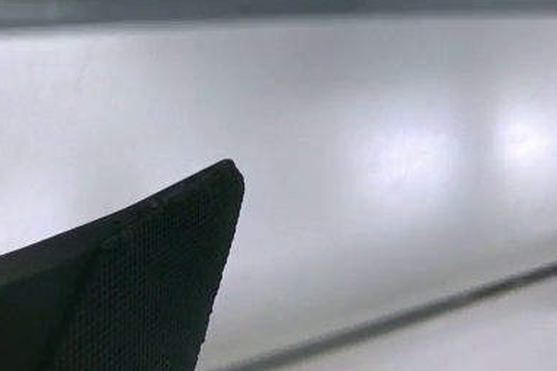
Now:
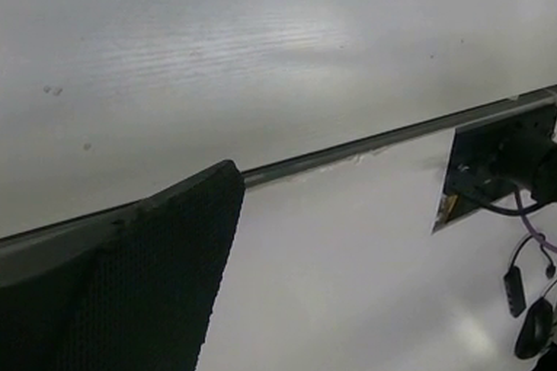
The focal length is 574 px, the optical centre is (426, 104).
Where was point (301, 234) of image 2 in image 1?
[437, 368]
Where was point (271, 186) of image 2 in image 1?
[404, 332]
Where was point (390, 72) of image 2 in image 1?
[502, 232]
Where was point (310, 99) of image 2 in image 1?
[431, 262]
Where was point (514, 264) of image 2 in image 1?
out of view
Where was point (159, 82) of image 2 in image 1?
[312, 264]
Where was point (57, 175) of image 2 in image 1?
[251, 330]
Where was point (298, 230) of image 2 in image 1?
[434, 365]
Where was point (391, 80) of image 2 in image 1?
[505, 238]
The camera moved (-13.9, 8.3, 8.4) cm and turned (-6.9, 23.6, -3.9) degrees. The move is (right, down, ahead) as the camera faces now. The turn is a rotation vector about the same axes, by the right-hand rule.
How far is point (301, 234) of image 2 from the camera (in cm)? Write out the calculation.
Same point in image 1: (437, 368)
Lens distortion: small
Without the rotation = (437, 368) rotated by (6.9, -23.6, 3.9) degrees = (177, 298)
Disparity in x = 177 − 301 = -124 px
Pixels from centre = 177 − 426 = -249 px
Depth = (focal length × move right − pixels from centre × move ahead) ÷ disparity = (574 × (-13.9) − (-249) × 8.4) ÷ (-124) = (-7978.6 − (-2091.6)) ÷ (-124) = -5887 ÷ (-124) = 47.5 cm
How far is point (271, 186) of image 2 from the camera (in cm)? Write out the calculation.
Same point in image 1: (404, 332)
Lens distortion: small
Without the rotation = (404, 332) rotated by (6.9, -23.6, 3.9) degrees = (140, 265)
Disparity in x = 140 − 271 = -131 px
Pixels from centre = 140 − 426 = -286 px
Depth = (focal length × move right − pixels from centre × move ahead) ÷ disparity = (574 × (-13.9) − (-286) × 8.4) ÷ (-131) = (-7978.6 − (-2402.4)) ÷ (-131) = -5576.2 ÷ (-131) = 42.6 cm
